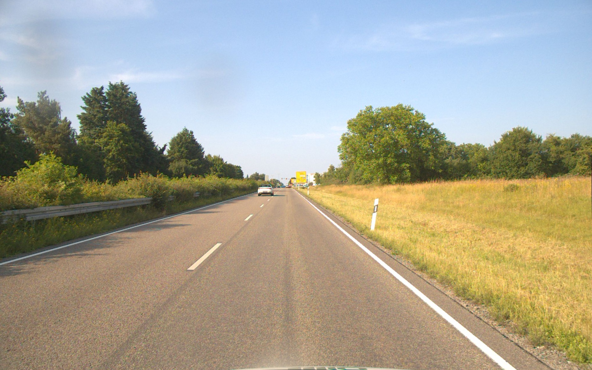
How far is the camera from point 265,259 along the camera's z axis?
10182mm

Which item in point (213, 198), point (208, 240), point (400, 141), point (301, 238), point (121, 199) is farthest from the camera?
point (400, 141)

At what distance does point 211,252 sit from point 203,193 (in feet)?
90.9

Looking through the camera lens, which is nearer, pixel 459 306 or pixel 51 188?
pixel 459 306

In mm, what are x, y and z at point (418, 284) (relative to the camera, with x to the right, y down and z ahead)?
(1827, 1515, 7724)

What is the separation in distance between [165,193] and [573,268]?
766 inches

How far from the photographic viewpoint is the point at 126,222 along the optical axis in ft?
59.0

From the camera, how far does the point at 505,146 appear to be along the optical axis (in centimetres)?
6415

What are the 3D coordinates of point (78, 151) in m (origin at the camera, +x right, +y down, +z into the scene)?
(-27.49, -3.55, 61.55)

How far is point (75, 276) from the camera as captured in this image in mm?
8267

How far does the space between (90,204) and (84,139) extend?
2222 inches

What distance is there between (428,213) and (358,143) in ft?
118

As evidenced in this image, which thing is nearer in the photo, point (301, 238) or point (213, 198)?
point (301, 238)

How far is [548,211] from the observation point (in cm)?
1807

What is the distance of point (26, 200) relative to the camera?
12.6 meters

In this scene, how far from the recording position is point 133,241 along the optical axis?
12953mm

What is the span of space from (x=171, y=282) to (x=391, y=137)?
174ft

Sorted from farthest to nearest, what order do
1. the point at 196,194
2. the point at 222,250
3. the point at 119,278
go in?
the point at 196,194 > the point at 222,250 > the point at 119,278

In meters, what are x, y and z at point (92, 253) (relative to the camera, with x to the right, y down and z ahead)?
(-4.51, 1.48, 10.74)

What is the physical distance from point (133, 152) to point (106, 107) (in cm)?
837

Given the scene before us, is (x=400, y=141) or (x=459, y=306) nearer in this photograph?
(x=459, y=306)

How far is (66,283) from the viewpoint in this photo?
764 centimetres

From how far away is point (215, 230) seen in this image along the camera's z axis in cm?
1624
